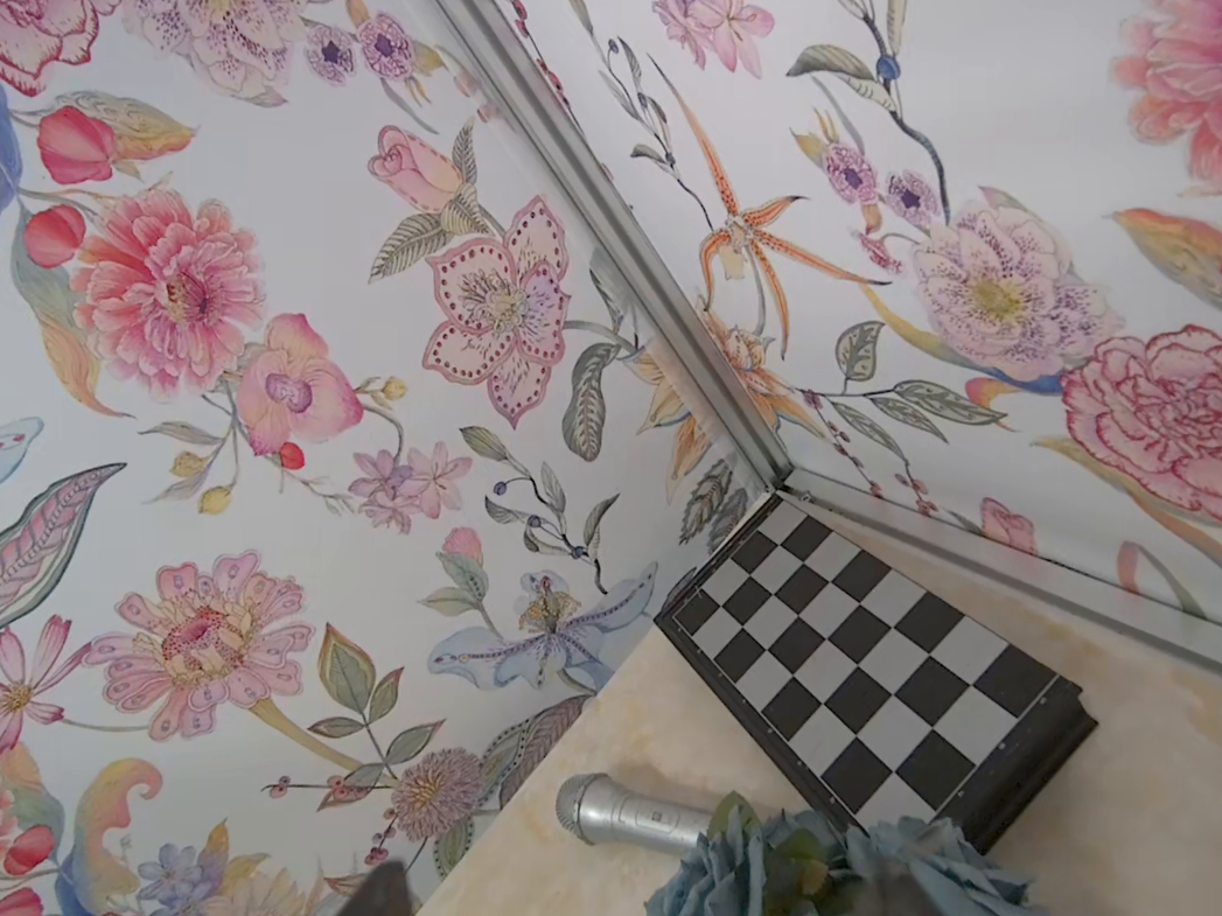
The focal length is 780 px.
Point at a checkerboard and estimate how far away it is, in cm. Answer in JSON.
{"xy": [905, 715], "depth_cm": 50.8}
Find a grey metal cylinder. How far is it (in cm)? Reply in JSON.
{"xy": [601, 808], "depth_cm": 59.9}
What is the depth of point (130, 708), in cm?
61.1
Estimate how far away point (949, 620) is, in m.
0.533
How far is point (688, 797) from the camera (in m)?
0.614
